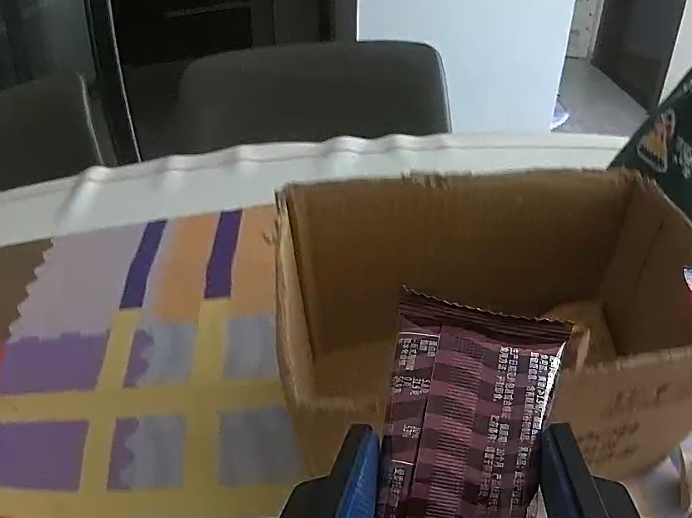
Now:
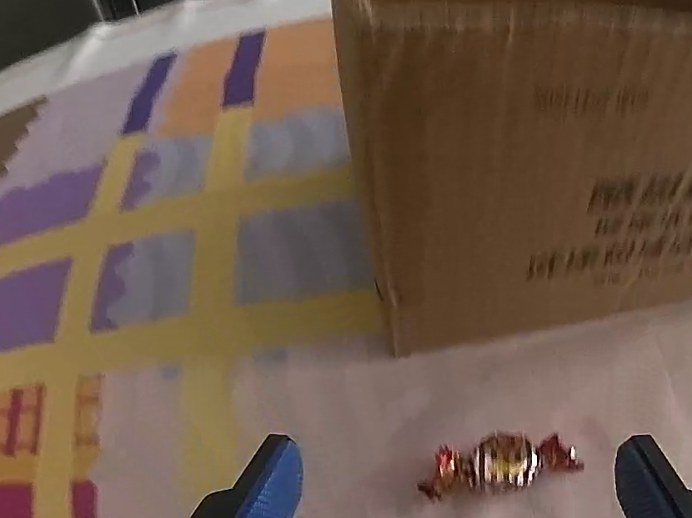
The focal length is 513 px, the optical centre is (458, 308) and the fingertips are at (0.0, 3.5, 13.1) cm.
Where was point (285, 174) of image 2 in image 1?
[255, 376]
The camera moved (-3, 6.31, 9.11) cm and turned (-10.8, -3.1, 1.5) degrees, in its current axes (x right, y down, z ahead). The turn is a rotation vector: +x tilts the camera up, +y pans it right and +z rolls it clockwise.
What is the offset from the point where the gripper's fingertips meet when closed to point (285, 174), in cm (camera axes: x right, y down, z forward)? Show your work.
Match in image 1: (255, 376)
Lens distortion: too large to triangulate
Depth ≈ 28.3 cm
Right of the camera ≈ -10.2 cm
Down from the camera ≈ -7.9 cm
From the fingertips = (right, down, depth) − fingertips = (-10.2, -7.9, 28.3) − (0.0, 3.5, 13.1) = (-10.2, -11.4, 15.2) cm
Would closing now pinch that exact spot? no
